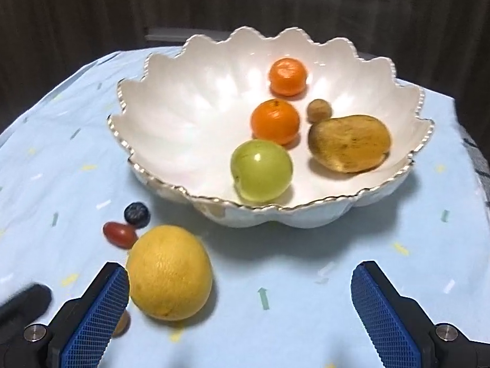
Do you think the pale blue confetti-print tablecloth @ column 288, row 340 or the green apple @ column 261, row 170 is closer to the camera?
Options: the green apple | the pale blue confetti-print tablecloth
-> the pale blue confetti-print tablecloth
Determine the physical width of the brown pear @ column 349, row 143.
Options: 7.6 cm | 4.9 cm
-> 4.9 cm
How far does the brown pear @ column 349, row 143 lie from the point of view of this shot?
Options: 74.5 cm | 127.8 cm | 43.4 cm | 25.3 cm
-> 25.3 cm
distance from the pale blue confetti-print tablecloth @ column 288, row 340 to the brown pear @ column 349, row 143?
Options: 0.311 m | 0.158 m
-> 0.158 m
